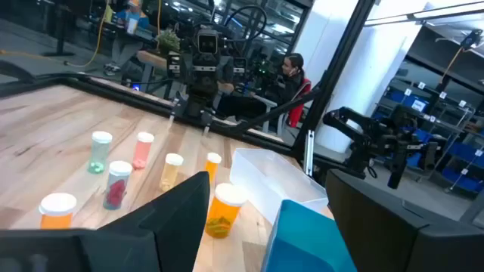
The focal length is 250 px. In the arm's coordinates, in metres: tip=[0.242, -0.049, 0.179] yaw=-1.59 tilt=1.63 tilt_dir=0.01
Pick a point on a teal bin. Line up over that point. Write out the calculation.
Teal bin: at (306, 246)
Spot straight below the gripper: below the image
Error right in the image: about 0.168 m
Error up in the image: about 0.230 m
Image right, in the arm's axes = (cos(yaw), sin(yaw)) = (cos(-1.59), sin(-1.59)) = (-0.019, -1.000)
Image up, in the arm's axes = (-sin(yaw), cos(yaw)) = (1.000, -0.019)
Move = error right * image right + error up * image up = 0.168 * (-0.019, -1.000) + 0.230 * (1.000, -0.019) = (0.227, -0.172) m
New position = tip + move = (0.242, -0.049) + (0.227, -0.172) = (0.469, -0.221) m
Distance to move = sqrt(0.227^2 + (-0.172)^2) = 0.285 m
Lined up before the move (within 0.02 m)? 0.285 >= 0.02, so no
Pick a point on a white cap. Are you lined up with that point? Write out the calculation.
White cap: at (57, 203)
Spot straight below the gripper: below the image
Error right in the image: about -0.145 m
Error up in the image: about 0.098 m
Image right, in the arm's axes = (cos(yaw), sin(yaw)) = (cos(-1.59), sin(-1.59)) = (-0.019, -1.000)
Image up, in the arm's axes = (-sin(yaw), cos(yaw)) = (1.000, -0.019)
Move = error right * image right + error up * image up = -0.145 * (-0.019, -1.000) + 0.098 * (1.000, -0.019) = (0.101, 0.143) m
New position = tip + move = (0.242, -0.049) + (0.101, 0.143) = (0.343, 0.094) m
Distance to move = sqrt(0.101^2 + 0.143^2) = 0.175 m
Lined up (within 0.02 m)? 0.175 >= 0.02, so no
